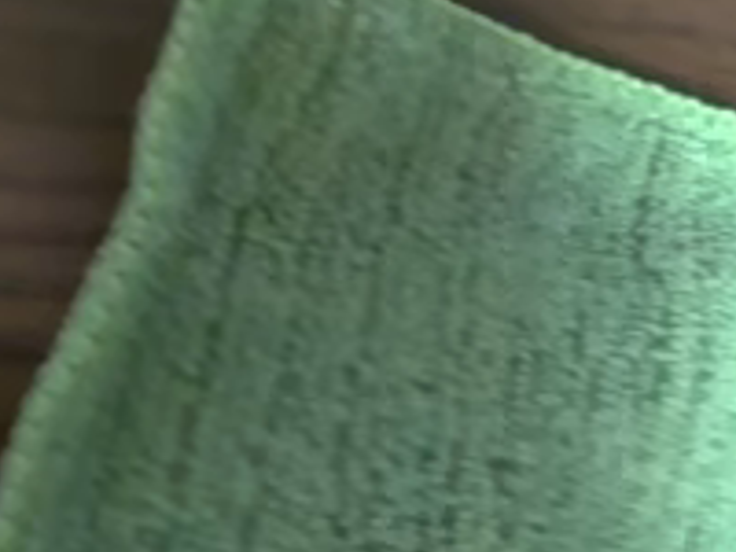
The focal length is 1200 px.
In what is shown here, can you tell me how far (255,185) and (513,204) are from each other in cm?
3.0

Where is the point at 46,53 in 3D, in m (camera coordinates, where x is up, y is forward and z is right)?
(0.023, 0.126, -0.032)

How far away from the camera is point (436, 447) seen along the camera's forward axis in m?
0.131

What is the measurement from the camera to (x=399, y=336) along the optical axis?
13.1 cm

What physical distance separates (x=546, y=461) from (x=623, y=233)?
0.029m

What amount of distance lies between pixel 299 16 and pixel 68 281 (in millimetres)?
38

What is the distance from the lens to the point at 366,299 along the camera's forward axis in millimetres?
131

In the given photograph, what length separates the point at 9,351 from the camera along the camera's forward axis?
0.394 feet

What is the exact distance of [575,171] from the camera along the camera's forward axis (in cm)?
14.1

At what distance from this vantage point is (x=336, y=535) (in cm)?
12.6

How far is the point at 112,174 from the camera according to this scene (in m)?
0.126

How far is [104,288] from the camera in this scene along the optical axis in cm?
12.2

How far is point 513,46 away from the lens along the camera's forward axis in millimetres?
141

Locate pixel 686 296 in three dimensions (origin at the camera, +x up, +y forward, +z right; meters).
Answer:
(-0.002, 0.143, 0.039)

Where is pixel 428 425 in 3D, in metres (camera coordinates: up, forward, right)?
(-0.016, 0.131, 0.007)
